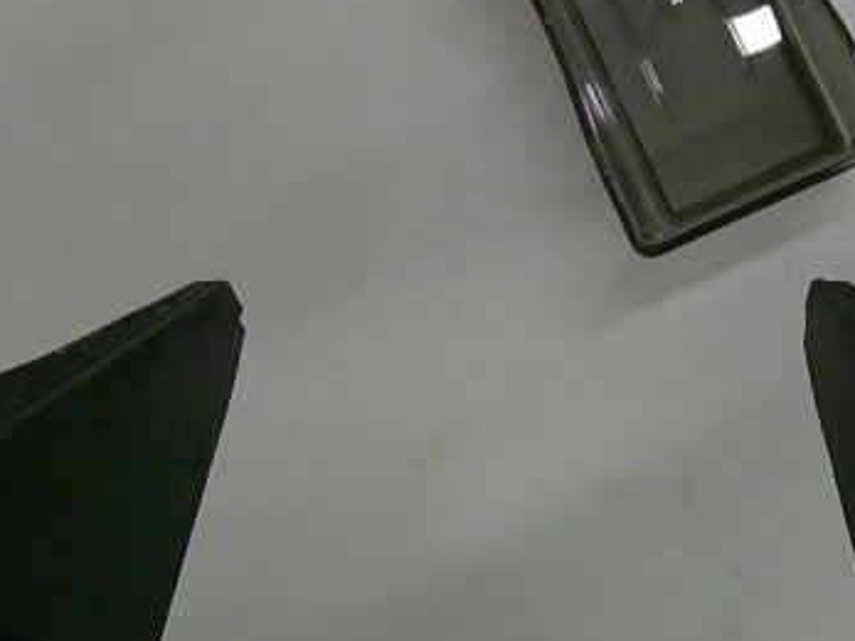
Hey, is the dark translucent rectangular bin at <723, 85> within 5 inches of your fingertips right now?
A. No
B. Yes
A
